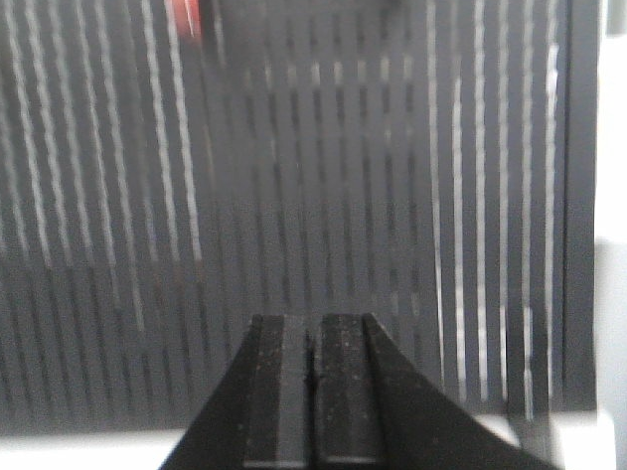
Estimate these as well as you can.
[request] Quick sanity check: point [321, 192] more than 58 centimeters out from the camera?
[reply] No
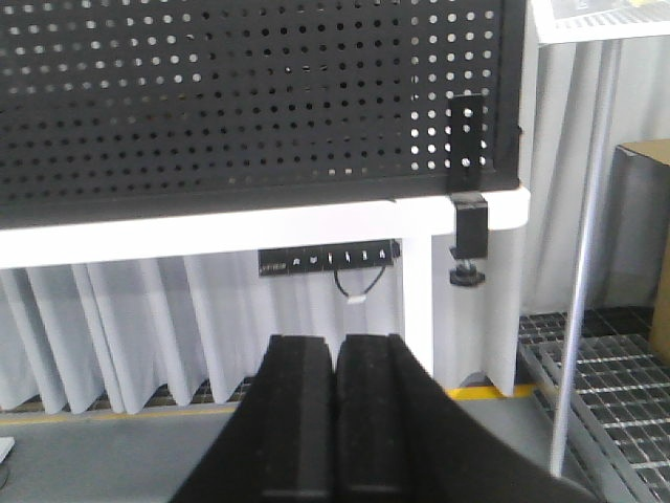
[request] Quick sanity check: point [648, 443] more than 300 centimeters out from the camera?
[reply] No
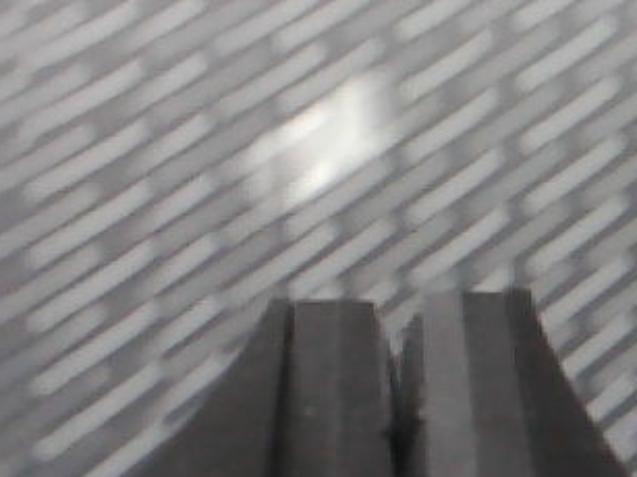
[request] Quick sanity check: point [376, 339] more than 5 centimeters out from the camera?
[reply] Yes
